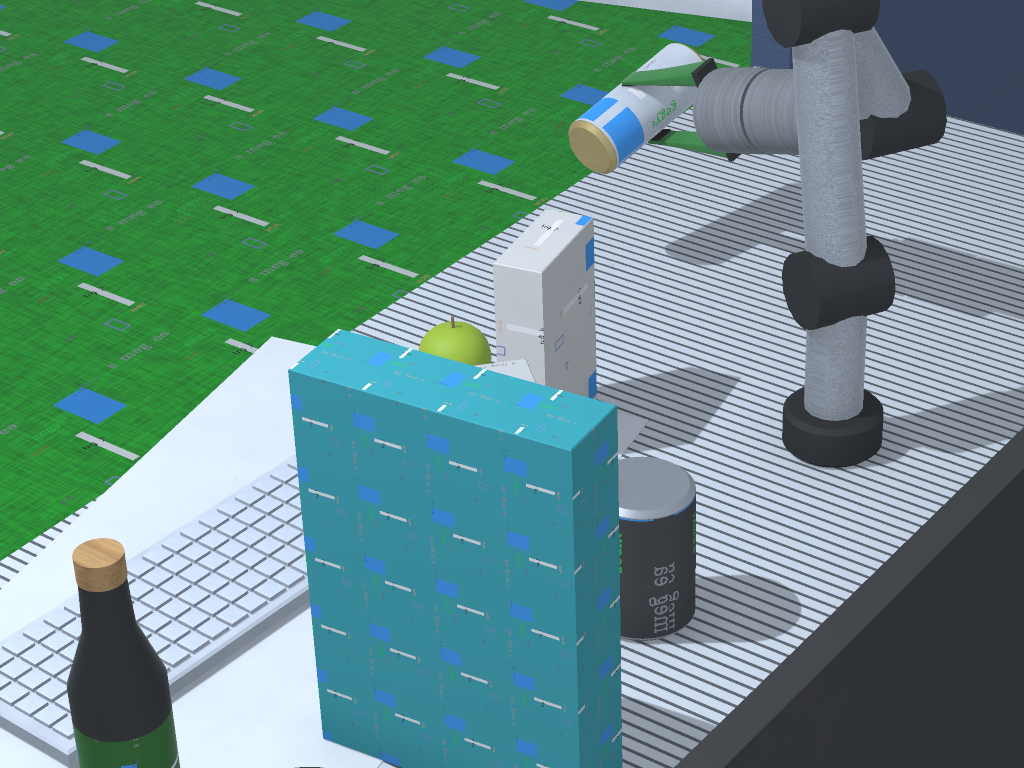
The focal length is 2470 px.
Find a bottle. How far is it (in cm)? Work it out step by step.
Location: (116, 671)
Edge pixels: (73, 662), (154, 650)
Span in pixels = √((154 − 73)² + (662 − 650)²) = 82 px
Actual span ≈ 4.8 cm
Distance from the camera = focal length × actual span / span in pixels = 2470 × 4.8 / 82 = 144.6 cm
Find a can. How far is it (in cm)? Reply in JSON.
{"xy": [631, 114], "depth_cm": 208.1}
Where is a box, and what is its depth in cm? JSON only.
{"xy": [550, 302], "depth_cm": 185.0}
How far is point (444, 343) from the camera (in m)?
1.977
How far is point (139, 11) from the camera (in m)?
4.864
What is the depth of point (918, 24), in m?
3.184
